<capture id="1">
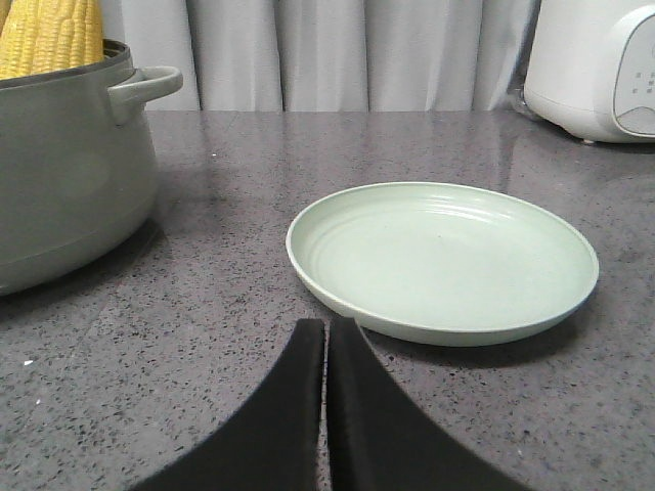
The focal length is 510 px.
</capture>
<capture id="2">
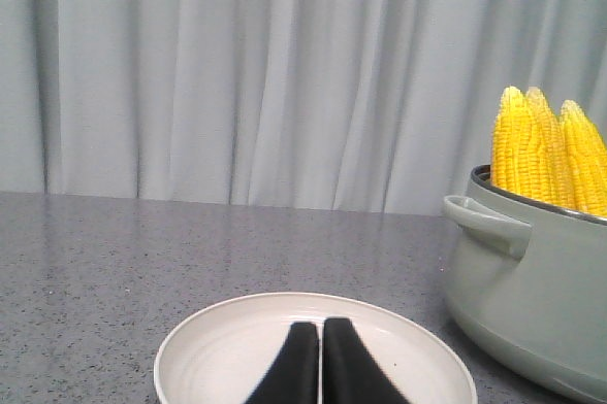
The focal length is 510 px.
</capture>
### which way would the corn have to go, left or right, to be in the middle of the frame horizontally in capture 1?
right

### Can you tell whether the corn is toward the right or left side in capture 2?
right

